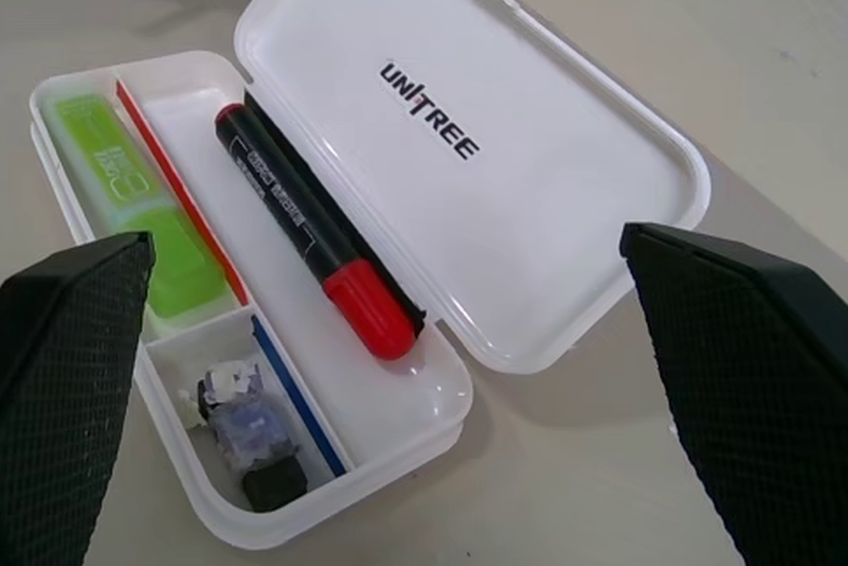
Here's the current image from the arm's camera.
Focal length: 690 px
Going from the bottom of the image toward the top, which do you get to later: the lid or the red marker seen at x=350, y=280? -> the lid
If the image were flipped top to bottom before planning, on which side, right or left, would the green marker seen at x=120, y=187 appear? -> left
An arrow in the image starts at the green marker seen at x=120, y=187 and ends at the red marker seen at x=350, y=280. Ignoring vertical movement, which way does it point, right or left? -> right
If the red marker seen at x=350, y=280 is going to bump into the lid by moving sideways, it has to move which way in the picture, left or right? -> right
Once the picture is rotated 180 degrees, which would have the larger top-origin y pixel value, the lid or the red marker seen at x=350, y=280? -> the lid
